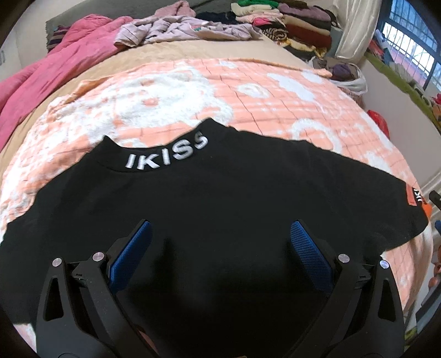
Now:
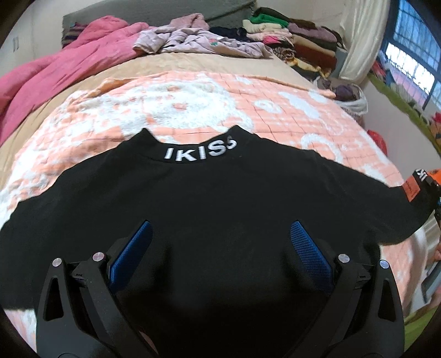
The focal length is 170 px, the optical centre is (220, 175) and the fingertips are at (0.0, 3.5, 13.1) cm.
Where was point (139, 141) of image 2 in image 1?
[100, 151]
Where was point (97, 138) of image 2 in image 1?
[67, 150]
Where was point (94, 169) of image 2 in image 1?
[63, 185]
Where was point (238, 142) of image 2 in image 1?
[209, 139]
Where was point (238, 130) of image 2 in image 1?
[210, 124]
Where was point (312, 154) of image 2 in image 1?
[303, 145]
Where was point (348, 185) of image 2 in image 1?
[347, 180]
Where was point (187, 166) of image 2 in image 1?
[152, 173]
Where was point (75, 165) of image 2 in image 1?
[49, 181]
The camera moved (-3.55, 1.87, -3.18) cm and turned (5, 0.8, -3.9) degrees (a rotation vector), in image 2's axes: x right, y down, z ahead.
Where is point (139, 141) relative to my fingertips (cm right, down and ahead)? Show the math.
Same point in image 1: (100, 151)
Lens distortion: too large to triangulate
Estimated depth ≈ 18.5 cm
Right of the camera ≈ -9.8 cm
Down from the camera ≈ -4.1 cm
Offset = (right, down, depth) - fingertips = (-9.8, -4.1, 18.5) - (0.0, 3.5, 13.1) = (-9.8, -7.6, 5.4) cm
Between the fingers? no
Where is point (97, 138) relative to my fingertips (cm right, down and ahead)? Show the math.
Same point in image 1: (67, 150)
Lens distortion: too large to triangulate
Estimated depth ≈ 19.1 cm
Right of the camera ≈ -17.4 cm
Down from the camera ≈ -5.3 cm
Offset = (right, down, depth) - fingertips = (-17.4, -5.3, 19.1) - (0.0, 3.5, 13.1) = (-17.4, -8.8, 6.0) cm
Between the fingers? no
